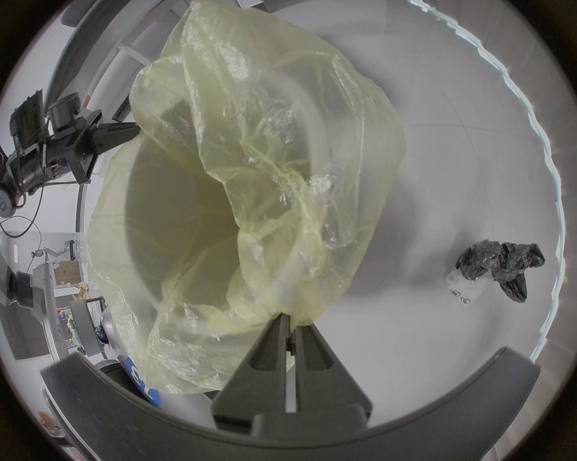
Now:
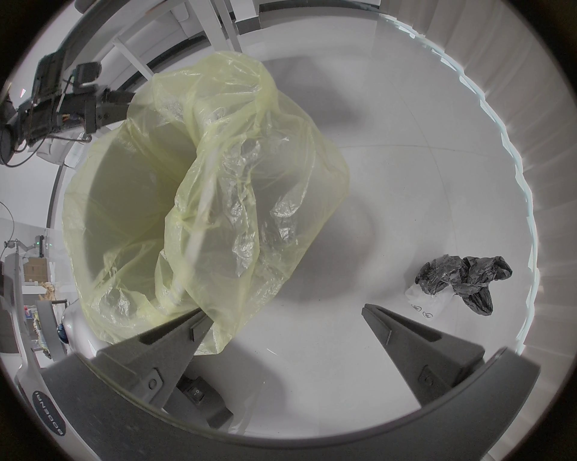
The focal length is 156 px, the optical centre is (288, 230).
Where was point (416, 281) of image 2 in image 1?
[457, 266]
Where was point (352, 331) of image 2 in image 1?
[394, 317]
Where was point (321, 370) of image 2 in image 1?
[362, 356]
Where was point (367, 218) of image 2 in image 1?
[410, 202]
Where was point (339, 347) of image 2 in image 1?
[381, 333]
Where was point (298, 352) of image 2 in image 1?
[340, 338]
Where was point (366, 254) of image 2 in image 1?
[409, 239]
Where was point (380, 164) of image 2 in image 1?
[418, 145]
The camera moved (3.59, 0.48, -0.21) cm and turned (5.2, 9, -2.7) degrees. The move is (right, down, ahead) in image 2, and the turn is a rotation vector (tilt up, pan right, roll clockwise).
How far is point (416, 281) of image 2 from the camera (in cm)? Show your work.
Match in image 1: (457, 266)
Lens distortion: too large to triangulate
Depth by eye ≈ 23.3 cm
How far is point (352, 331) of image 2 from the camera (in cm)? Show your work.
Match in image 1: (394, 317)
Lens distortion: too large to triangulate
Depth by eye ≈ 27.0 cm
